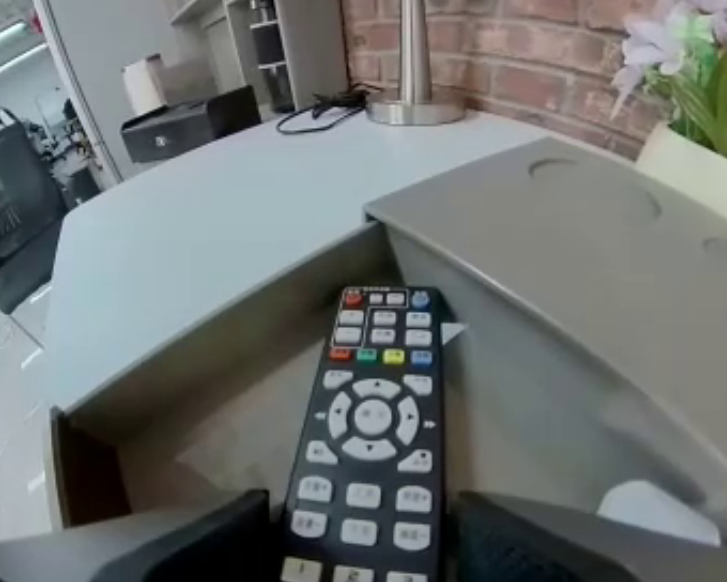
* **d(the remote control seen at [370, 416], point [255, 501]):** 46 millimetres
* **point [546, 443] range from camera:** 107 millimetres
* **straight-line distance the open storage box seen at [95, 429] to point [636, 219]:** 278 millimetres
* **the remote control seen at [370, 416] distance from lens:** 103 millimetres
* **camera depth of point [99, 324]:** 190 millimetres
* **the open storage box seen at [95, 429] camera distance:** 107 millimetres
